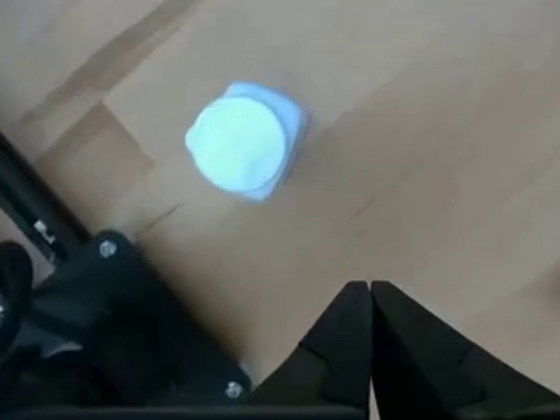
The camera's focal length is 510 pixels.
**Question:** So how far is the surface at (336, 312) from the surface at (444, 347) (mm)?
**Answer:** 21

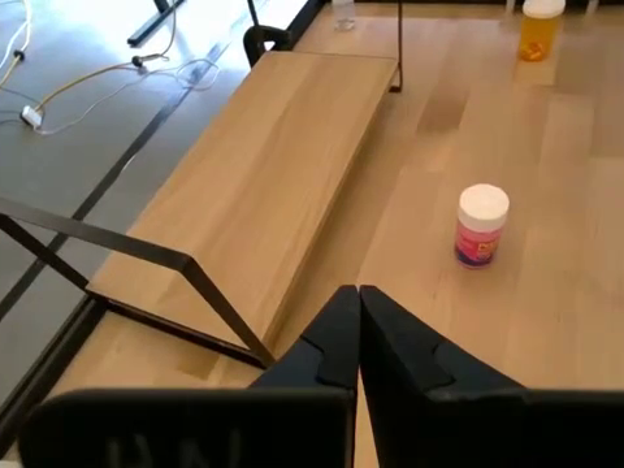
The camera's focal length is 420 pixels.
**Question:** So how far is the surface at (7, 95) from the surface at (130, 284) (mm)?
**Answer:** 2695

